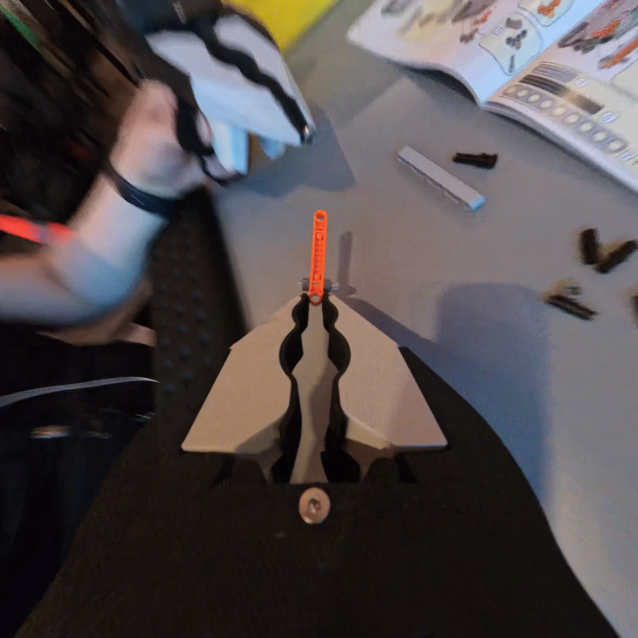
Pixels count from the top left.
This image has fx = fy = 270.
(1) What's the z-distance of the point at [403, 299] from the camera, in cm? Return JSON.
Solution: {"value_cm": 16.1}
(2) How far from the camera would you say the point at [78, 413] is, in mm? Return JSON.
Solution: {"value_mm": 255}
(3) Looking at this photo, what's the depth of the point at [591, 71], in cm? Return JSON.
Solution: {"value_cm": 13.6}
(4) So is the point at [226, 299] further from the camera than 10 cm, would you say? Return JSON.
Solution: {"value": true}
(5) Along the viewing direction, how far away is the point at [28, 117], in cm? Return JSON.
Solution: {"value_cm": 211.7}
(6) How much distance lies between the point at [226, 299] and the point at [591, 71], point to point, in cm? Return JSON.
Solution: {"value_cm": 25.6}
